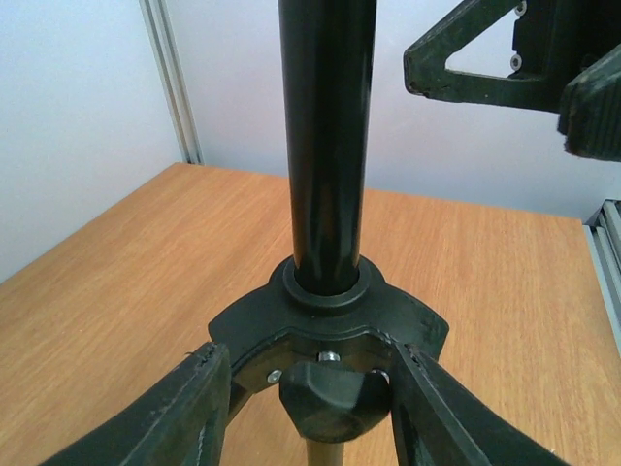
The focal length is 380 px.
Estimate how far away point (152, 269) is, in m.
0.50
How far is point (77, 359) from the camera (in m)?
0.39
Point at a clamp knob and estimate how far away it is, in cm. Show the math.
Pixel: (331, 402)
Edge pixels: (280, 393), (388, 410)
Span in the image = sqrt((388 - 280)^2 + (410 - 393)^2) = 109 px
Actual span: about 2.6 cm
Depth = focal length * actual span / span in the image = 380 * 2.6 / 109 = 9.1 cm
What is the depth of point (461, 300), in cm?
41.8
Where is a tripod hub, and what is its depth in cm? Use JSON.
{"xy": [331, 312], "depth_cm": 10.7}
